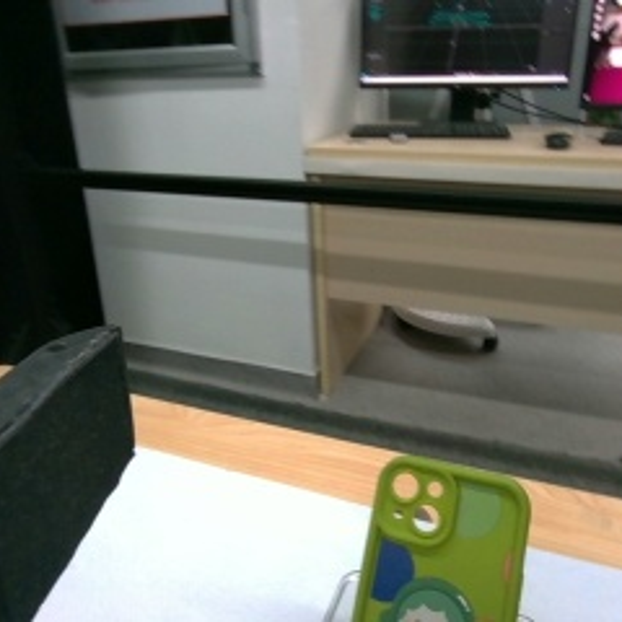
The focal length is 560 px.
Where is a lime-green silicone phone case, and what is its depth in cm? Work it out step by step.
Pixel: (452, 509)
Opposite edges: (368, 536), (522, 558)
Span in the image = sqrt((522 - 368)**2 + (558 - 536)**2) = 156 px
Actual span ~ 7.5 cm
Distance = focal length * actual span / span in the image = 560 * 7.5 / 156 = 26.9 cm
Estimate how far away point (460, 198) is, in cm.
103.9
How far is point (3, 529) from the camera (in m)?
0.06
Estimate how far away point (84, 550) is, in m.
0.40
